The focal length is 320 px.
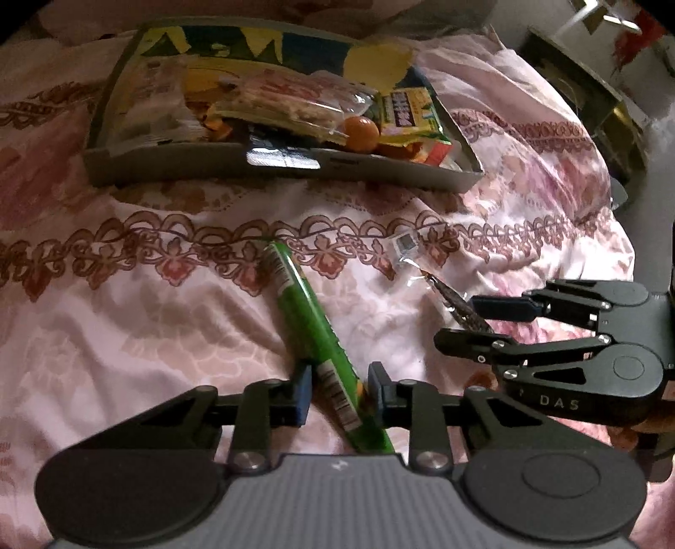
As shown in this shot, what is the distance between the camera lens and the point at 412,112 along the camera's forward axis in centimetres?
23.7

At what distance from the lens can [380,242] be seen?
233mm

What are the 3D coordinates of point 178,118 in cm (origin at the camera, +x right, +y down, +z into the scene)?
(-10.1, -10.8, 15.2)

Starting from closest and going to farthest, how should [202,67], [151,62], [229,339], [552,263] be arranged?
[229,339]
[151,62]
[202,67]
[552,263]

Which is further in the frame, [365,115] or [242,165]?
[365,115]

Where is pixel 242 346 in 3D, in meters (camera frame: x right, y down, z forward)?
(-0.052, 0.028, 0.157)

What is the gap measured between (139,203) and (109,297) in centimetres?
6.9

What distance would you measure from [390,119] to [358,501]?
0.267 meters

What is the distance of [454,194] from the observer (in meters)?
0.315

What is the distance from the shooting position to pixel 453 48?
1.524 ft

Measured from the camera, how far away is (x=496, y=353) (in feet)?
0.506

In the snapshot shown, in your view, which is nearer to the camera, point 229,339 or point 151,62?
point 229,339

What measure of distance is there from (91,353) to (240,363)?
0.260 ft

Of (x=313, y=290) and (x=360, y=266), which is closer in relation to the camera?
(x=313, y=290)

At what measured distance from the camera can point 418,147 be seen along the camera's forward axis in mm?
247

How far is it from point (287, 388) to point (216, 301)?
0.074m

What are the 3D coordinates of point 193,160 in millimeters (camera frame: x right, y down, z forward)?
(-95, -84, 171)

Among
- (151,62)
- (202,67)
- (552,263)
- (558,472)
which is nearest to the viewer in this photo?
(558,472)

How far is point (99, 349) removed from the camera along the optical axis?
4.62 inches

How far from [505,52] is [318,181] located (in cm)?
56.6

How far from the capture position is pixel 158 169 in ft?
0.546

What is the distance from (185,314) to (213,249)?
1.86 inches

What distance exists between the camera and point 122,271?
5.48 inches
